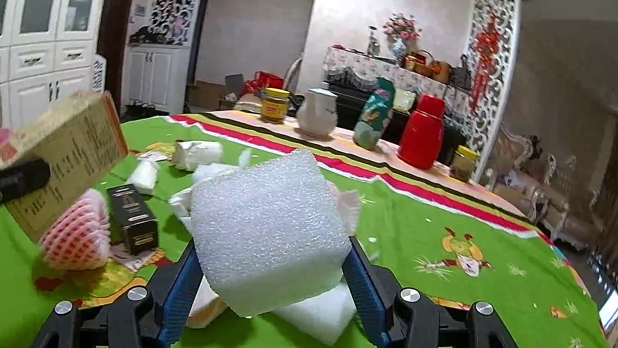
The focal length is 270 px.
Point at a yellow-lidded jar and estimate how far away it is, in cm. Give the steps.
Pixel: (275, 105)
Edge pixels: (261, 104), (288, 106)
Apparent size = √((288 - 261)² + (106 - 104)²) = 27 px
True size ≈ 9.0 cm
Distance = focal length × true size / apparent size = 270 × 9.0 / 27 = 90.0 cm
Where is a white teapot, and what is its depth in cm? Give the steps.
Pixel: (317, 118)
Edge pixels: (297, 110), (337, 117)
Apparent size = √((337 - 297)² + (117 - 110)²) = 41 px
True size ≈ 12.4 cm
Distance = focal length × true size / apparent size = 270 × 12.4 / 41 = 81.7 cm
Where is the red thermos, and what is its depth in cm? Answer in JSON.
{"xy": [421, 133], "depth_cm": 73.9}
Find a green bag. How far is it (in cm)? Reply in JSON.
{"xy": [376, 120], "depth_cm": 78.5}
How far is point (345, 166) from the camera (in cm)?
62.3
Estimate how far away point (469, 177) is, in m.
0.732
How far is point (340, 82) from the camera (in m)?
2.335
